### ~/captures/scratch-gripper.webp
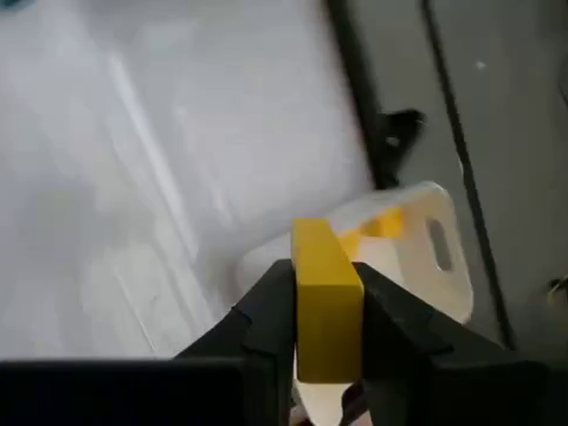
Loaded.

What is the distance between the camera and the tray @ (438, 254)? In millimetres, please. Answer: around 396mm
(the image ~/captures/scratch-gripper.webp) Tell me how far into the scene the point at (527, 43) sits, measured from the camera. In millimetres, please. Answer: around 1921mm
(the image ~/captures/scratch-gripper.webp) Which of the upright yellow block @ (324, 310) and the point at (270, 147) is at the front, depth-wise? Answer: the upright yellow block @ (324, 310)
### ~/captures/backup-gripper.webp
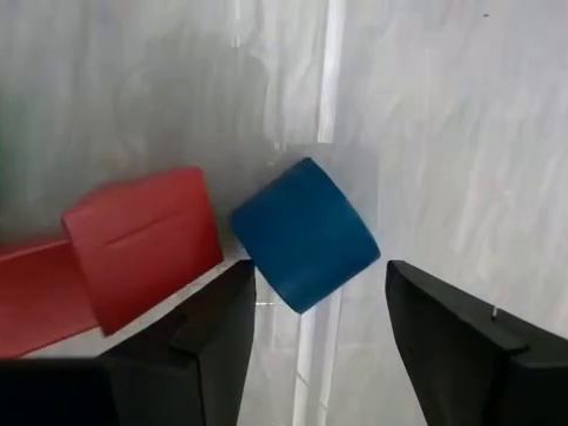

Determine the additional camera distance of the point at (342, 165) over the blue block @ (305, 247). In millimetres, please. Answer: around 21mm
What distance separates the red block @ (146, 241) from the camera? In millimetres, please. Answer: around 99mm
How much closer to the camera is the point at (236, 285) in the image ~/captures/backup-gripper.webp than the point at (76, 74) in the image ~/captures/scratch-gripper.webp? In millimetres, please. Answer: 186mm
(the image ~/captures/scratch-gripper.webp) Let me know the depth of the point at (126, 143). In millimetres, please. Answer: around 291mm
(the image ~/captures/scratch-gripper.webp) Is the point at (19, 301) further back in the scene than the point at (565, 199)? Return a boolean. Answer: false
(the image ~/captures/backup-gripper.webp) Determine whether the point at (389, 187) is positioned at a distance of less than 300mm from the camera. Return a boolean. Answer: true
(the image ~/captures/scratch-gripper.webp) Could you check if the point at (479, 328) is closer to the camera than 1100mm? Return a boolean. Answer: false
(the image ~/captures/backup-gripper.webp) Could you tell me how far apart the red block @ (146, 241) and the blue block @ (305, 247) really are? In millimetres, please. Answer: around 41mm
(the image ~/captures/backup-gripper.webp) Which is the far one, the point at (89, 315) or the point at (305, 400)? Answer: the point at (305, 400)
